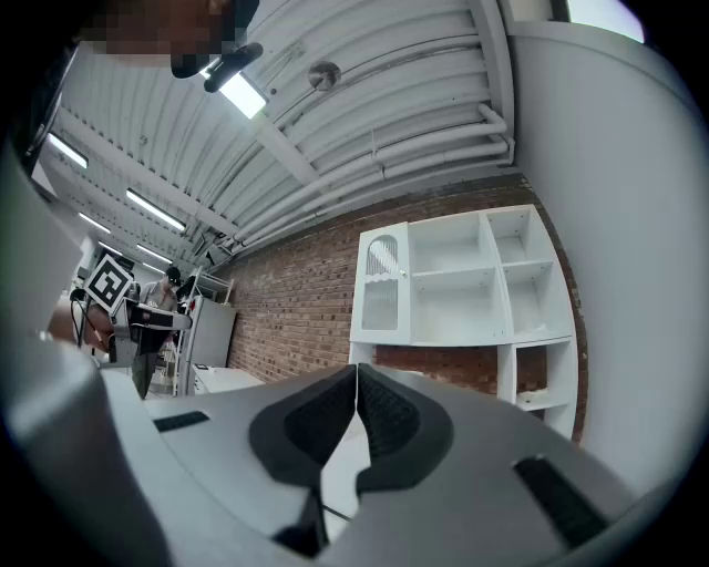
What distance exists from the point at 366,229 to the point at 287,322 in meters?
1.17

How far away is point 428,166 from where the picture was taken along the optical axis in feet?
3.61

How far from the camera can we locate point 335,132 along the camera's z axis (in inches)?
49.21

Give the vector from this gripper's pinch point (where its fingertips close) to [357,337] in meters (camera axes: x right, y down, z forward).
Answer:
(0.003, 0.211, 0.686)

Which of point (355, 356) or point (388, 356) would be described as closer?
point (355, 356)

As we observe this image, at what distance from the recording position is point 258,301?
196.9cm

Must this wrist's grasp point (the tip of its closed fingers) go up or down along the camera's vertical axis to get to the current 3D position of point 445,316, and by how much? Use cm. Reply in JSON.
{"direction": "down", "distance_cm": 13.1}

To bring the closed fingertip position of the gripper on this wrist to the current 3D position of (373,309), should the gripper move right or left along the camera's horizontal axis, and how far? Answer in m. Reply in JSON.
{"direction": "right", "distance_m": 0.085}

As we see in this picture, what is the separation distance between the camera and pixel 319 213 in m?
1.73

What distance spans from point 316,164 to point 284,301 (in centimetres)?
154.0

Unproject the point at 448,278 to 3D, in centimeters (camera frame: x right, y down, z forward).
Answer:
(44.3, -2.2, 76.7)

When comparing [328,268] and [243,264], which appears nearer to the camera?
[328,268]

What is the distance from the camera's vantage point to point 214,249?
9.120ft

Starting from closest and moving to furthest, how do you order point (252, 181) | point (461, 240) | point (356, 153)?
point (461, 240), point (356, 153), point (252, 181)

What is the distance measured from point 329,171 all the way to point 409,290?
1627 millimetres

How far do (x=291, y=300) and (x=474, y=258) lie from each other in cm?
159.7

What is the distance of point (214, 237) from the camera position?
106.89 inches

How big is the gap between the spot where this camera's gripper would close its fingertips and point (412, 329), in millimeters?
668

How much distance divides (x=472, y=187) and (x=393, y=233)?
3.035 feet

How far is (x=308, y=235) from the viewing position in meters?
1.94

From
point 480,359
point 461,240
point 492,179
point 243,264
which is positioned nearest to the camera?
point 480,359

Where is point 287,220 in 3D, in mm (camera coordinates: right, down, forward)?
(-844, -743, 1853)

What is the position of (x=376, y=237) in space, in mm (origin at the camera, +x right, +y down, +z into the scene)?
(107, -269, 967)

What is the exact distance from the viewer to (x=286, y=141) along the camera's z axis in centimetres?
127.7

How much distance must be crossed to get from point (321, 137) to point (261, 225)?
1.46 meters

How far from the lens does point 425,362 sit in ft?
2.87

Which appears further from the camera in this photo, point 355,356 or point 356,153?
point 356,153
